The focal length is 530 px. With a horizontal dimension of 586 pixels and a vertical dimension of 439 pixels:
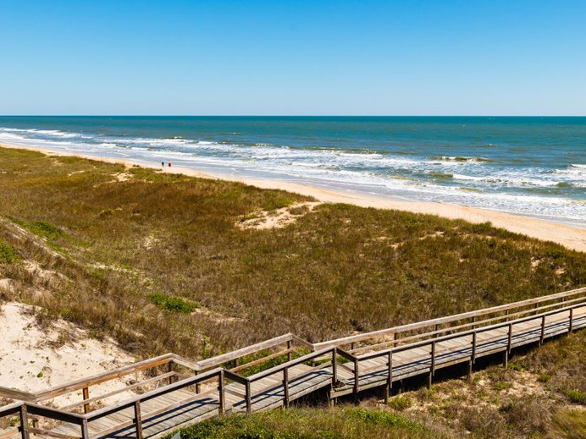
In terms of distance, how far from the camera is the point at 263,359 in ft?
36.2

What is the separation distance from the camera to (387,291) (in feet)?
62.0

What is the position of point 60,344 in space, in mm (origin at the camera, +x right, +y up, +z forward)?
(-4977, -2758, 12250)

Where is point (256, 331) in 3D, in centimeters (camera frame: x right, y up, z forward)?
(-97, -315, 1502)

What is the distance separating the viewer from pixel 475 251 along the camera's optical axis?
73.7ft

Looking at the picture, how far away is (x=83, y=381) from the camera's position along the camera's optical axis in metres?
9.19

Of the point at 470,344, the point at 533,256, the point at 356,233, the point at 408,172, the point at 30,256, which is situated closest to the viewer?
the point at 470,344

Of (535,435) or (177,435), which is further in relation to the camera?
(535,435)

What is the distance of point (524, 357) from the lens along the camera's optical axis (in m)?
13.6

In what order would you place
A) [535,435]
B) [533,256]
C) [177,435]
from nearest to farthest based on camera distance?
[177,435]
[535,435]
[533,256]

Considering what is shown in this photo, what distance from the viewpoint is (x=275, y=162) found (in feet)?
253

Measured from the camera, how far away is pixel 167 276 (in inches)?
823

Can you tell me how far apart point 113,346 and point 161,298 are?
4387mm

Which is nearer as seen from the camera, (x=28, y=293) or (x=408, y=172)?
(x=28, y=293)

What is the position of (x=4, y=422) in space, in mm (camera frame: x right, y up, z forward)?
(-4592, -3308, 9161)

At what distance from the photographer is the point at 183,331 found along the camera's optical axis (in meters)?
14.5

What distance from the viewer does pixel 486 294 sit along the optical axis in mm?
18311

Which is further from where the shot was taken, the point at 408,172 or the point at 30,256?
the point at 408,172

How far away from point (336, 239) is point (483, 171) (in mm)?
43356

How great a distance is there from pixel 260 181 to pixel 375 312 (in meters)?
38.7

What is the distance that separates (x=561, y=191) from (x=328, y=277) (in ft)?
115

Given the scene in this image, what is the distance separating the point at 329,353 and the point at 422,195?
115 ft

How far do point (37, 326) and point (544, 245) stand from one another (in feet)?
64.5
